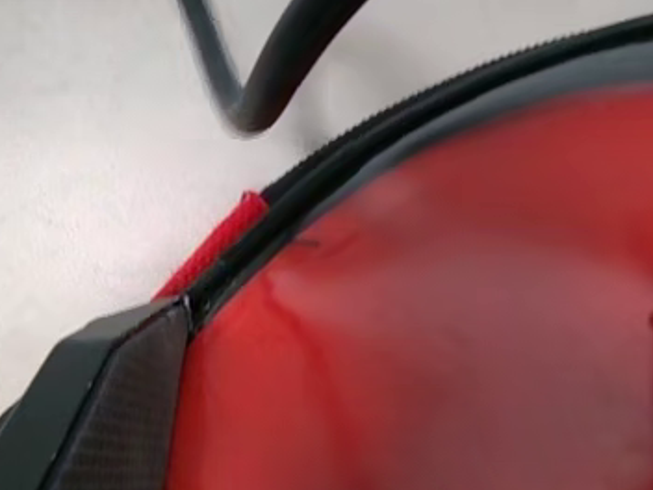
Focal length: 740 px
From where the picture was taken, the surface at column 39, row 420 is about 2.7 inches away.
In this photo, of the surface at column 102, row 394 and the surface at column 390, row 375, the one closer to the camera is the surface at column 102, row 394.
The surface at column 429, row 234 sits 4.2 inches from the camera.
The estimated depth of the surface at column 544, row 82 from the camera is 4.6 inches.
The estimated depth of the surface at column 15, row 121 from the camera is 5.3 inches.
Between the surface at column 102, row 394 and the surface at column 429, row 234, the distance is 2.1 inches.
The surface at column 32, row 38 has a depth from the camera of 5.7 inches.
